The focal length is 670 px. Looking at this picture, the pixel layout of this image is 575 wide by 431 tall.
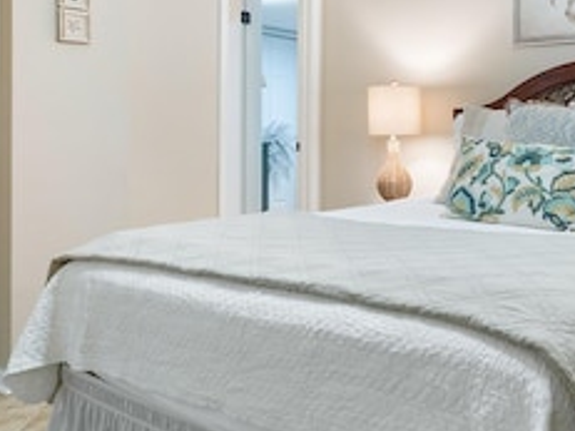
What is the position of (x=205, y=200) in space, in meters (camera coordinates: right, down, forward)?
(-0.40, -0.10, 4.00)

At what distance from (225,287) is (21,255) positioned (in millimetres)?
1862

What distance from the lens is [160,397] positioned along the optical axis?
5.88ft

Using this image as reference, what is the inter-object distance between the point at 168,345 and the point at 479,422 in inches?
31.6

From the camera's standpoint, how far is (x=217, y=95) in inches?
155

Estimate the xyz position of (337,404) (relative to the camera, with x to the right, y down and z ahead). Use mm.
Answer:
(110, 349, 1336)

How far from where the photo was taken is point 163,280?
178 cm

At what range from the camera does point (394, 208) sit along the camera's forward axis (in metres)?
2.89

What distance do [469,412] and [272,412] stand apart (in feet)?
1.47

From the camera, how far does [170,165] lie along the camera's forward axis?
3840 millimetres

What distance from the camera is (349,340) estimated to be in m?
1.32

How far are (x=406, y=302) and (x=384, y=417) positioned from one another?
203 mm

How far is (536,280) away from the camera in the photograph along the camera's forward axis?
135 centimetres

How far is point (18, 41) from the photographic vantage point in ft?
10.3

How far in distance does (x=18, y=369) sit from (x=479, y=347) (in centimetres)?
139

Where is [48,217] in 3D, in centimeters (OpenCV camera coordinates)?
(-96, -2, 330)

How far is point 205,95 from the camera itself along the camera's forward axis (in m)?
3.92
